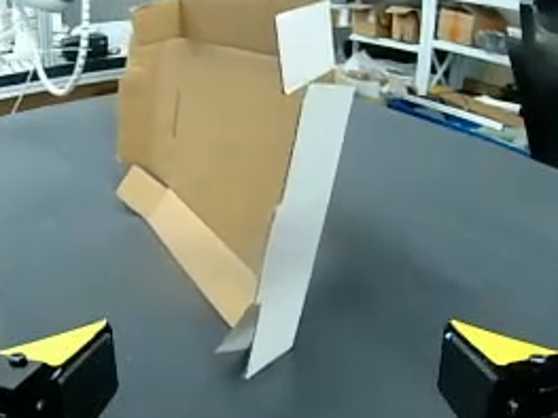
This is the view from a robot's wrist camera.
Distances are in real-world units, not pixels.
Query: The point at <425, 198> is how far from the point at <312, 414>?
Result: 0.311 m
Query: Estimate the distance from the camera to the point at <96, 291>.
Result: 0.308 m
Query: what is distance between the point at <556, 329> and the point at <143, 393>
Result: 0.285 m
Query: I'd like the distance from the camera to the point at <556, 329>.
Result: 0.277 m
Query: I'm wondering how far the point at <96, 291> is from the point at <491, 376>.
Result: 0.291 m
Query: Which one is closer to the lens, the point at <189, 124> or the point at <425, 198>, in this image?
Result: the point at <189, 124>
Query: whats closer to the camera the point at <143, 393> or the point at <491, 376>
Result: the point at <491, 376>
